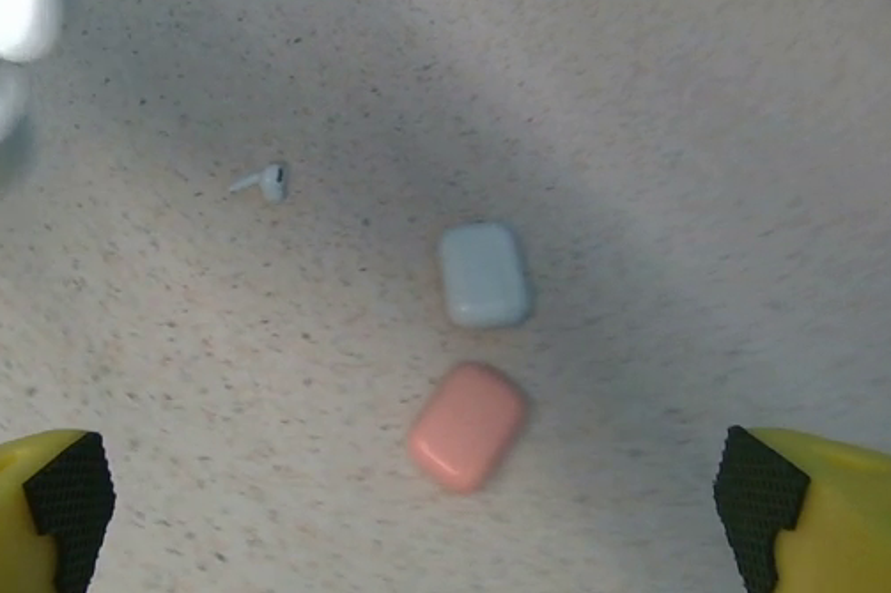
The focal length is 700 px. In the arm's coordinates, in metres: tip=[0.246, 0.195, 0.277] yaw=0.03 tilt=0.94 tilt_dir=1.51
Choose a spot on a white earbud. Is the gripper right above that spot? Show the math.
White earbud: at (271, 177)
Where the gripper would land: (337, 536)
Error right in the image ≈ -0.045 m
Error up in the image ≈ 0.182 m
Image right, in the arm's axes = (cos(yaw), sin(yaw)) = (cos(0.03), sin(0.03)) = (1.000, 0.030)
Image up, in the arm's axes = (-sin(yaw), cos(yaw)) = (-0.030, 1.000)
Move = error right · image right + error up · image up = -0.045 · (1.000, 0.030) + 0.182 · (-0.030, 1.000) = (-0.050, 0.181) m
New position = tip + move = (0.246, 0.195) + (-0.050, 0.181) = (0.196, 0.376) m
Length of the move = √((-0.050)² + 0.181²) = 0.188 m
Lined up (within 0.02 m)? 0.188 ≥ 0.02, so no
